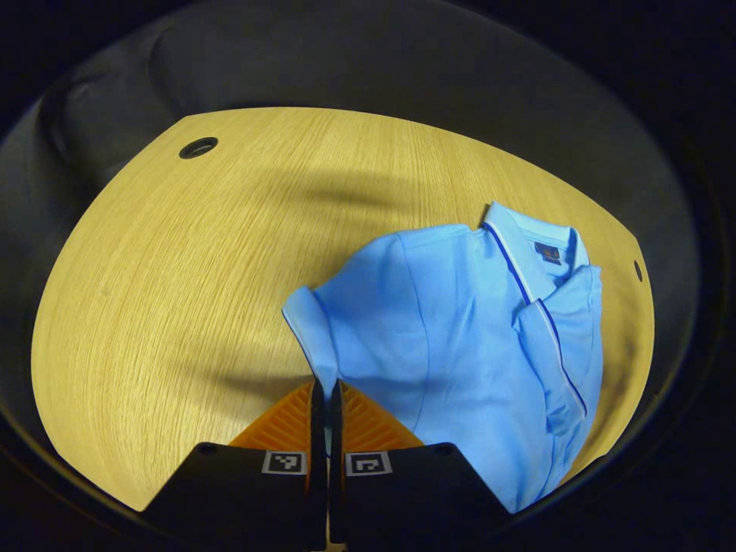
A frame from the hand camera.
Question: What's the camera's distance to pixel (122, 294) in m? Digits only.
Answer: 0.137

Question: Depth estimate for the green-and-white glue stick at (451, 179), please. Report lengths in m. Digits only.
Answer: no green-and-white glue stick in view

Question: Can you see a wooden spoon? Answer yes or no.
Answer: no

